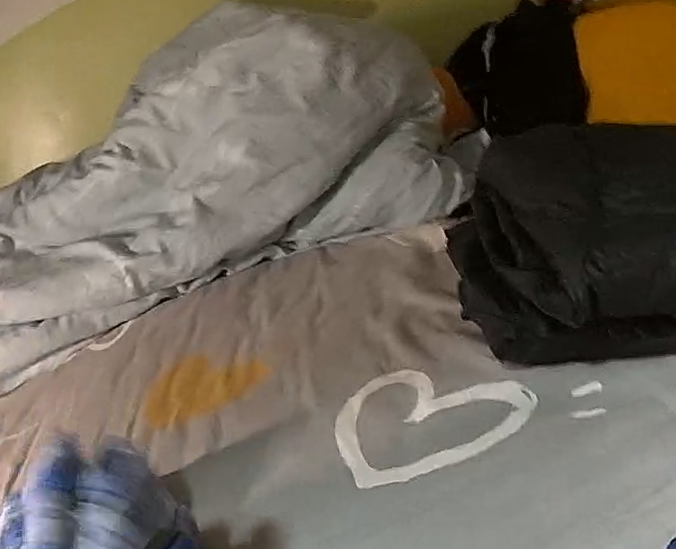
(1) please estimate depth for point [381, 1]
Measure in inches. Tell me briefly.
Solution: 40.3in or so.
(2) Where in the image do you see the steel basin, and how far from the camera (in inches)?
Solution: The camera can't see the steel basin from here.
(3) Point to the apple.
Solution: I don't see any apple in this image.
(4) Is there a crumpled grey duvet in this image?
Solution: yep
